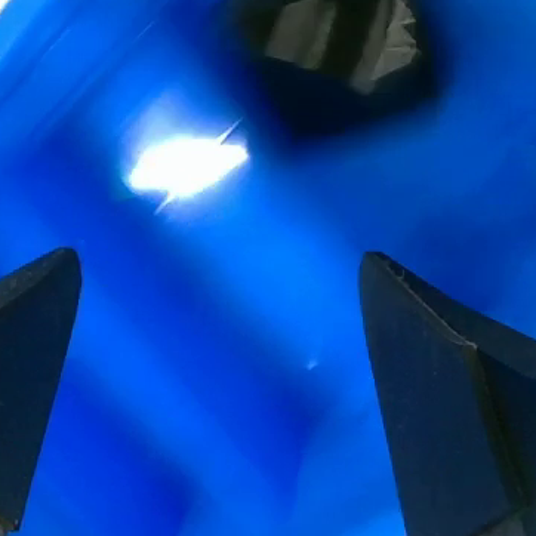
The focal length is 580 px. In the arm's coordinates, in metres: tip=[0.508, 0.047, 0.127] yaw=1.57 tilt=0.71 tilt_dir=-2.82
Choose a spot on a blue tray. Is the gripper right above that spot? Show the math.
Blue tray: pixel (218, 422)
Where the gripper would land: (289, 188)
Gap right in the image: about -0.033 m
Gap up in the image: about -0.117 m
Image right, in the arm's axes = (cos(yaw), sin(yaw)) = (cos(1.57), sin(1.57)) = (0.001, 1.000)
Image up, in the arm's axes = (-sin(yaw), cos(yaw)) = (-1.000, 0.001)
Move = gap right * image right + gap up * image up = -0.033 * (0.001, 1.000) + (-0.117) * (-1.000, 0.001) = (0.117, -0.033) m
Goal = tip + move = (0.508, 0.047) + (0.117, -0.033) = (0.625, 0.014) m
Length of the move = sqrt(0.117^2 + (-0.033)^2) = 0.122 m
Lined up (within 0.02 m)? 0.122 >= 0.02, so no
